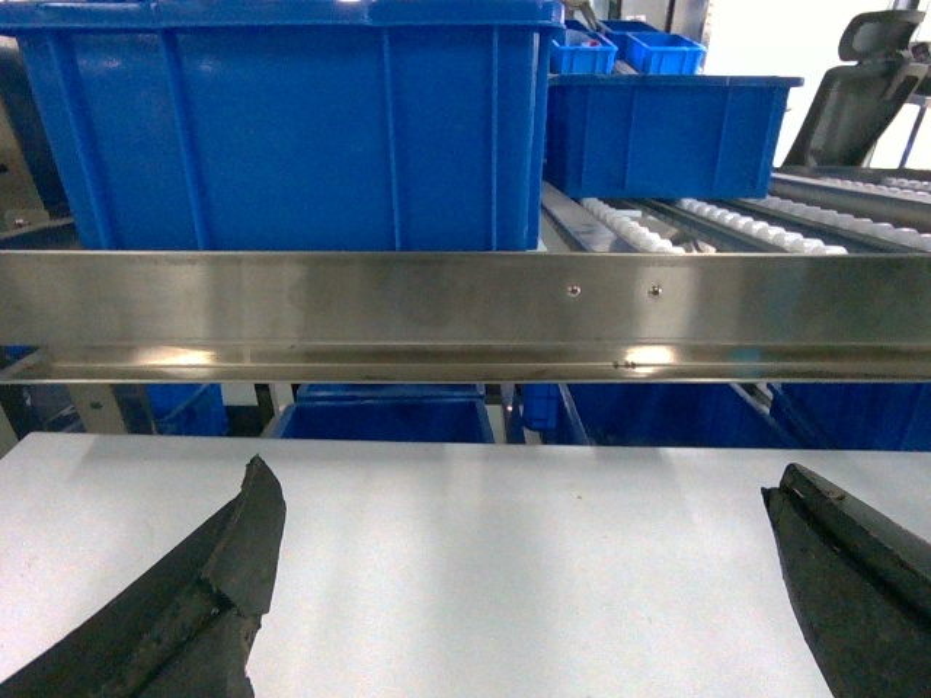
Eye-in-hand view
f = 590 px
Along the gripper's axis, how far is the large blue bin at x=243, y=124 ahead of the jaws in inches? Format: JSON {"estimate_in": 12.9}
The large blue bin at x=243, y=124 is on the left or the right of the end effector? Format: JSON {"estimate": "left"}
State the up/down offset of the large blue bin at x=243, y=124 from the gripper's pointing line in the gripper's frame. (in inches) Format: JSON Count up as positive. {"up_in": 0.5}
